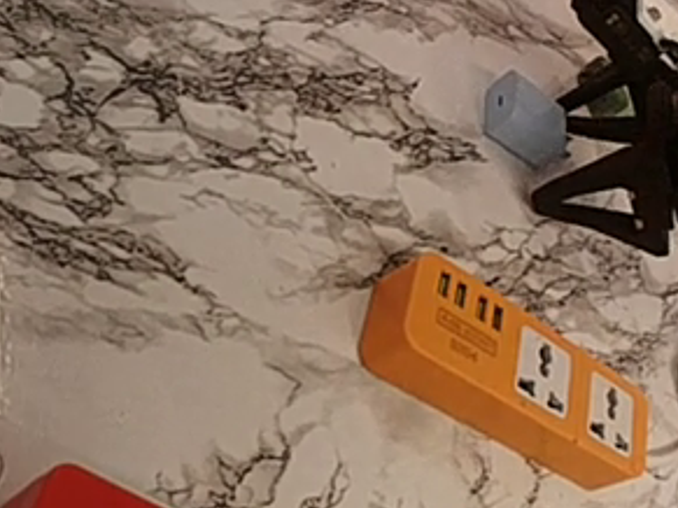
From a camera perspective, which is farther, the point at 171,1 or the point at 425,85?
the point at 425,85

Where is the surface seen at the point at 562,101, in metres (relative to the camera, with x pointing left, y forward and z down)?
(-0.139, 0.469, -0.093)

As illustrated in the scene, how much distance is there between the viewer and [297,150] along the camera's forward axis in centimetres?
35.5

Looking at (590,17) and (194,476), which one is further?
(590,17)

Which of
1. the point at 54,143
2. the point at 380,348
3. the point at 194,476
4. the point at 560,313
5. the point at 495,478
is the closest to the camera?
the point at 194,476

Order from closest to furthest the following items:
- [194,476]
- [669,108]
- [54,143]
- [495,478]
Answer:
1. [194,476]
2. [54,143]
3. [495,478]
4. [669,108]

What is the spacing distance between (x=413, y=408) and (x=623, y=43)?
20.1cm

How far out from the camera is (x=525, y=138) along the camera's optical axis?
443mm

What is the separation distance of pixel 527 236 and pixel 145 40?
0.228m

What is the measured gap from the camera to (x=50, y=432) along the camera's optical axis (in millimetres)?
240

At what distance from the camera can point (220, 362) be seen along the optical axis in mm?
288

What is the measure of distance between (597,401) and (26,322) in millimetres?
256

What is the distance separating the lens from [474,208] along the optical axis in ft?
1.347

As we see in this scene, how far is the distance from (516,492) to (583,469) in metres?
0.038

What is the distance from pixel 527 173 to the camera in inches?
17.87

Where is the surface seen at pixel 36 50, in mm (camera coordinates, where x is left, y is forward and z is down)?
(122, 297, -84)

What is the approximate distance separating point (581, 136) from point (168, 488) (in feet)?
1.114

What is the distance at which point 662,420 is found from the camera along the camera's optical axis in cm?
43.6

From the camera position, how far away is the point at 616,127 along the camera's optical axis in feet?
1.520

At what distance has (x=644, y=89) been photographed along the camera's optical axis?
1.352ft

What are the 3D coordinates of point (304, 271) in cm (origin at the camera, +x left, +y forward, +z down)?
(1.5, 32.8, 0.7)

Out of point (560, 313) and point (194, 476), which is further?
point (560, 313)

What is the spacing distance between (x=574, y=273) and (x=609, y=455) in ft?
0.403
